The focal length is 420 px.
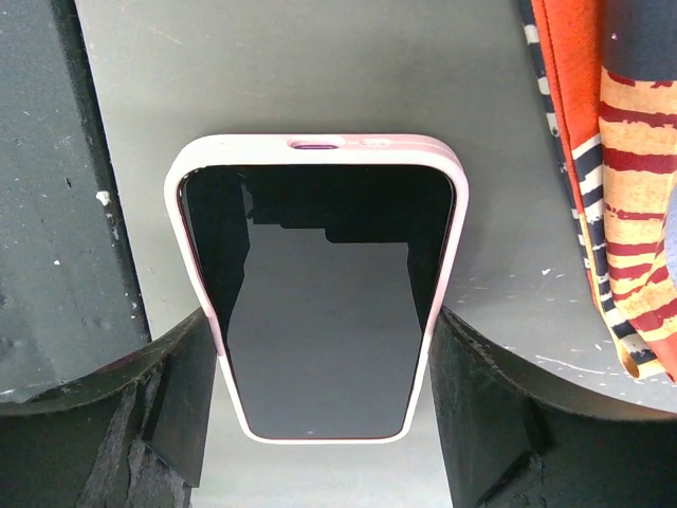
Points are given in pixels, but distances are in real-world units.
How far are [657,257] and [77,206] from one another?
0.558 ft

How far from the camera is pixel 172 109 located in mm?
98

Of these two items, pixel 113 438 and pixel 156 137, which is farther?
pixel 156 137

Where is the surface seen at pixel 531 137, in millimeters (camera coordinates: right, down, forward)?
(49, -30, 104)

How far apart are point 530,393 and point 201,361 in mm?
87

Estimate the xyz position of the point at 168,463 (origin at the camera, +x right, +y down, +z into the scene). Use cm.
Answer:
(-3.8, 4.6, 9.2)

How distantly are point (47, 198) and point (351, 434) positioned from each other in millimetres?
146

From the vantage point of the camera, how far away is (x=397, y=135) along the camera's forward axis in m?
0.101

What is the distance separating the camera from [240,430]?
21.3 centimetres

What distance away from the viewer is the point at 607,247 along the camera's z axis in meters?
0.118

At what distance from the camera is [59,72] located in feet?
0.297

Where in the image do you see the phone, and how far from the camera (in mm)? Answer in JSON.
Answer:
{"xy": [318, 307], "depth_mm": 130}

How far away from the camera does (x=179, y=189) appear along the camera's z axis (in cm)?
10.1

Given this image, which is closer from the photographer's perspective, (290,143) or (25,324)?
(290,143)

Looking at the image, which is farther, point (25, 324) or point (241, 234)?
point (25, 324)

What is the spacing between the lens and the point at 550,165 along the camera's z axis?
0.110 meters

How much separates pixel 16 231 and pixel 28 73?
0.168 ft

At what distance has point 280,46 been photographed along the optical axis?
89 millimetres
